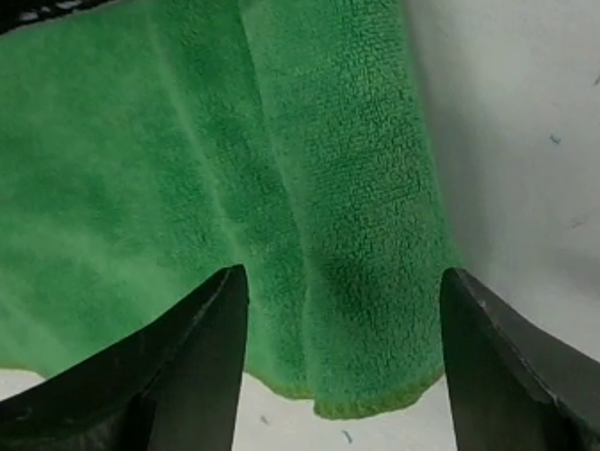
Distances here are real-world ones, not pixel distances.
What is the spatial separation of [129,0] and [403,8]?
7.5 cm

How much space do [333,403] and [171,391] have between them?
94mm

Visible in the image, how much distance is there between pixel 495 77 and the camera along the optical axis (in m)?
0.168

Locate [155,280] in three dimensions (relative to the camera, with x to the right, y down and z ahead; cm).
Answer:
(-4.5, 1.7, 22.7)

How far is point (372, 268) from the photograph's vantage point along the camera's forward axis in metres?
0.168

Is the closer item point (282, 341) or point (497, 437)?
point (497, 437)

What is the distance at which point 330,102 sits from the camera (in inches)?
6.51

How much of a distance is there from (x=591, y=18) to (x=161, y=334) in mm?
118

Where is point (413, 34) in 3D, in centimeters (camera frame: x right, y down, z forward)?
(2.9, -4.8, 17.4)

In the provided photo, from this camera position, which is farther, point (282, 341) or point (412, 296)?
point (282, 341)

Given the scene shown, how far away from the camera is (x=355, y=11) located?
16.0 centimetres

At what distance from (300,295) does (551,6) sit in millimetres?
100

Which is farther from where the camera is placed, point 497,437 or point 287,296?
point 287,296

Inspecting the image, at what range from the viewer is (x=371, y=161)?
6.51 inches

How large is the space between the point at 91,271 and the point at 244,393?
0.067 metres

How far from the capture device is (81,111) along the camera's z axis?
0.216 m

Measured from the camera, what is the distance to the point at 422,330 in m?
0.169

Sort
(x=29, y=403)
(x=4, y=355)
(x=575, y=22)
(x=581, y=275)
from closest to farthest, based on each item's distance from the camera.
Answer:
1. (x=29, y=403)
2. (x=575, y=22)
3. (x=581, y=275)
4. (x=4, y=355)

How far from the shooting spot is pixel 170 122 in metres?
0.201

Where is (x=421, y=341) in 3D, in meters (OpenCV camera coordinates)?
(0.030, 0.028, 0.170)

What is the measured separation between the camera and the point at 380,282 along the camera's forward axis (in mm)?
168

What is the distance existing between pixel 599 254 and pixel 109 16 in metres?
0.147

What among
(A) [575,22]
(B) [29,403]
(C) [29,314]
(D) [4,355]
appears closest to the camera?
(B) [29,403]
